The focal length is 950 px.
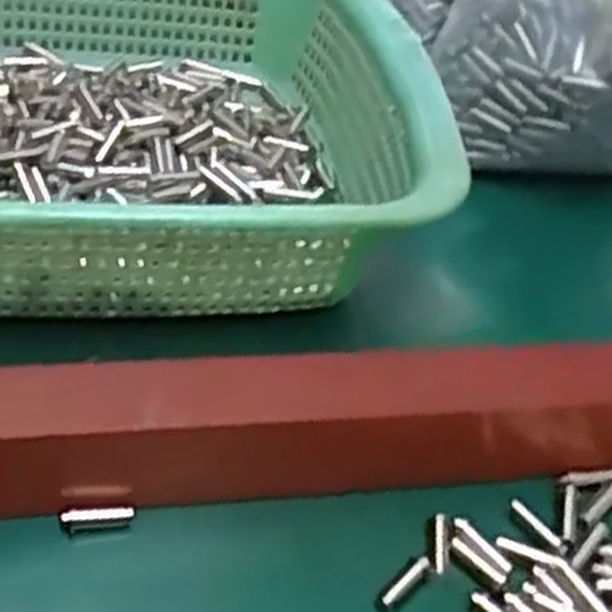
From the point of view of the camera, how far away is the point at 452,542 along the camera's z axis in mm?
312

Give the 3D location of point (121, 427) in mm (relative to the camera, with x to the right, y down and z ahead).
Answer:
(-53, 34, 277)

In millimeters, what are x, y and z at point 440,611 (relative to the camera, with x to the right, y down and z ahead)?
(38, 87, 299)

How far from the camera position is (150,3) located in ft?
1.511

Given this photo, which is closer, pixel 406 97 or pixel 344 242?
pixel 344 242

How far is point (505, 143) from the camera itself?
45.8 centimetres

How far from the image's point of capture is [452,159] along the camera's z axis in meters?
0.352

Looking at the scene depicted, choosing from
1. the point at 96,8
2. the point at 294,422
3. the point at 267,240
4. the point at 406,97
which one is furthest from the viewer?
the point at 96,8

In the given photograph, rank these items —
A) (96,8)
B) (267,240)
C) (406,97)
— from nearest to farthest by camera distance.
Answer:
(267,240) → (406,97) → (96,8)

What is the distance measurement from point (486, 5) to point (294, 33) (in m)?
0.097

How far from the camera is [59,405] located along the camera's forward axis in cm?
27.7

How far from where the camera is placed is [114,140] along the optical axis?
0.372 m

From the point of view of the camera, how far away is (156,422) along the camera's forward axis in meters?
0.279

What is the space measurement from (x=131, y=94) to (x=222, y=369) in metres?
0.170

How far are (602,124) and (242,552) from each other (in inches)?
10.25

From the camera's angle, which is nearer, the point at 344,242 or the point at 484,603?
the point at 484,603

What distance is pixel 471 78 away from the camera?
0.451 meters

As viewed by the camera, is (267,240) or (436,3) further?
(436,3)

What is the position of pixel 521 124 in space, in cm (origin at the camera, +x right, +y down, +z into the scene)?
(10.1, -8.6, 44.9)

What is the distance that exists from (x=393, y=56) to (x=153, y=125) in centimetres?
10.5

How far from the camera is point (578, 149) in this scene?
1.514 feet

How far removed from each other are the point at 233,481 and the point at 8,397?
0.076m

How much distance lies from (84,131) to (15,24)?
0.118 metres
